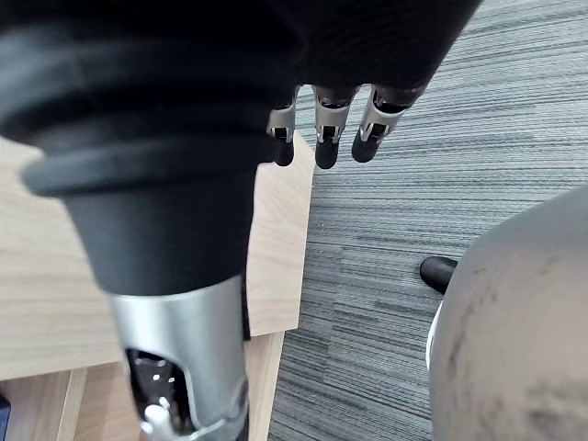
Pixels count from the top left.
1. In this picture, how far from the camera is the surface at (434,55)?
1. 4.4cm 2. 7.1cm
2
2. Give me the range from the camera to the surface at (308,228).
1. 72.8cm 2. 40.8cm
1
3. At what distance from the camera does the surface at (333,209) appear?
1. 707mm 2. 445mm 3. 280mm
1
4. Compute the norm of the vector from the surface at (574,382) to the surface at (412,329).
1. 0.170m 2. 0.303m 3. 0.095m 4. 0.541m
4
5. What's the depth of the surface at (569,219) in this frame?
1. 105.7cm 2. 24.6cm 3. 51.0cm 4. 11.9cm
4
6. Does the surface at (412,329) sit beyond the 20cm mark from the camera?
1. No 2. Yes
2
